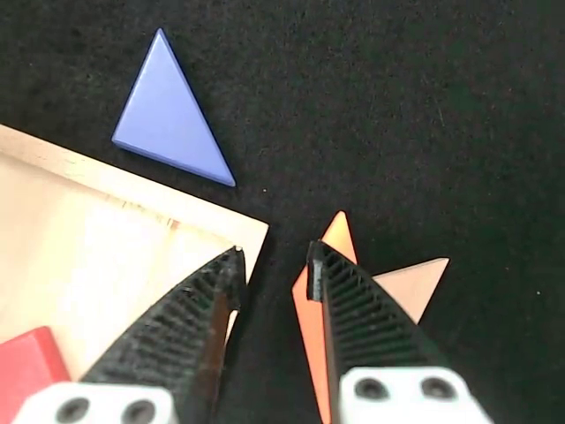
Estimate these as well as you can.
which farther the orange triangle at pixel (340,231) or the surface at (175,291) ... the orange triangle at pixel (340,231)
line length the surface at (175,291) to the orange triangle at pixel (340,231) ... 2.6 inches
depth to the surface at (102,306) ... 5.7 inches
depth reading for the surface at (401,143) ... 6.3 inches
the surface at (306,167) camera depth ... 6.2 inches
more distant: the surface at (41,268) or the surface at (554,87) ... the surface at (554,87)
the surface at (339,167) camera depth ... 6.2 inches
